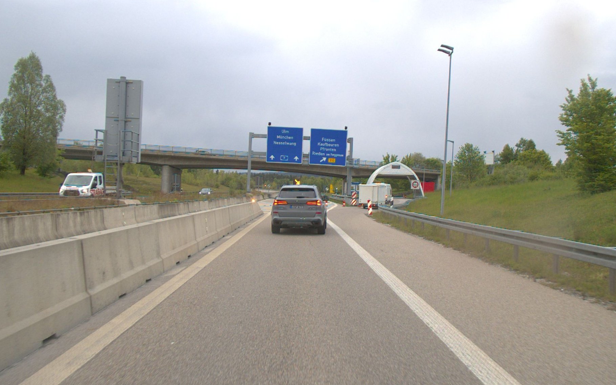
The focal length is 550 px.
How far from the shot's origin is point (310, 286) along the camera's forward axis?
8.88 metres

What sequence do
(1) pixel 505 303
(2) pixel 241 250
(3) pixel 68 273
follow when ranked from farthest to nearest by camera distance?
1. (2) pixel 241 250
2. (1) pixel 505 303
3. (3) pixel 68 273

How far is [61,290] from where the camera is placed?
5834 mm

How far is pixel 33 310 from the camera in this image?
5197 mm

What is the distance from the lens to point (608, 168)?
2768cm

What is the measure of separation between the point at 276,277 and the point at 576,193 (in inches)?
997

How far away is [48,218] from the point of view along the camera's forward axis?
45.9 ft

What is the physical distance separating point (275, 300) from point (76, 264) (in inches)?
108

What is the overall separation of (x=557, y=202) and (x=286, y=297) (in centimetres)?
2349

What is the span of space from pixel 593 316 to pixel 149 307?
5757mm

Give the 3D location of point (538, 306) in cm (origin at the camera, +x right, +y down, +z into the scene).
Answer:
(319, 151, 757)

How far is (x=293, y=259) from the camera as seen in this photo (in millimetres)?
12675

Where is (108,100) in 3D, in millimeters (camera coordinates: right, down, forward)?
(-8172, -3586, 22328)

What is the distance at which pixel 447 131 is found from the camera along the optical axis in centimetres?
3482

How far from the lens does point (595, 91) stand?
92.9 feet

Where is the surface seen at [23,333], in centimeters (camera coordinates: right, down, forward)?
(-254, 121, 490)

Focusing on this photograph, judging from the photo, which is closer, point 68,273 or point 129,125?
point 68,273

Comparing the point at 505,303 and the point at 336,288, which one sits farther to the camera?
the point at 336,288

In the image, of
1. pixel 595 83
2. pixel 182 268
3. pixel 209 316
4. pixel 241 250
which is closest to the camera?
pixel 209 316

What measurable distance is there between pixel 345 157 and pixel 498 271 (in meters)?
68.9

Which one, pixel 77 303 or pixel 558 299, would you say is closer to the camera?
pixel 77 303

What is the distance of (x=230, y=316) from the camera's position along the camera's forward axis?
6.67m

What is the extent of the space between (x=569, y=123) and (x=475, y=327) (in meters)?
25.4
